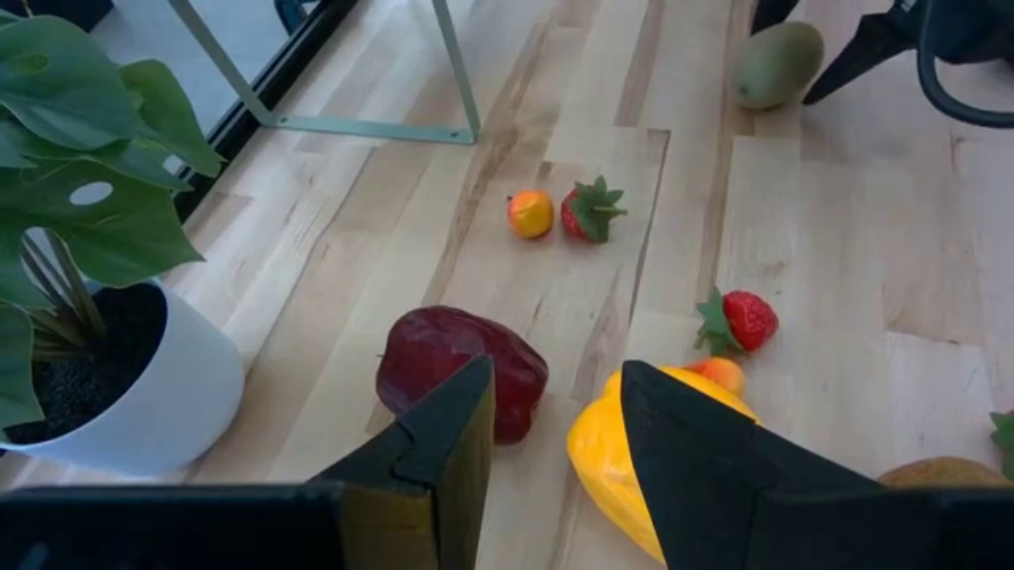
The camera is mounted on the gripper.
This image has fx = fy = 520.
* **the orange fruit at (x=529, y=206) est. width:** 2.8 cm
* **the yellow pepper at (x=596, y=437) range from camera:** 20.9 cm
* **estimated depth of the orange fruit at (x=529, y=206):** 32.6 cm
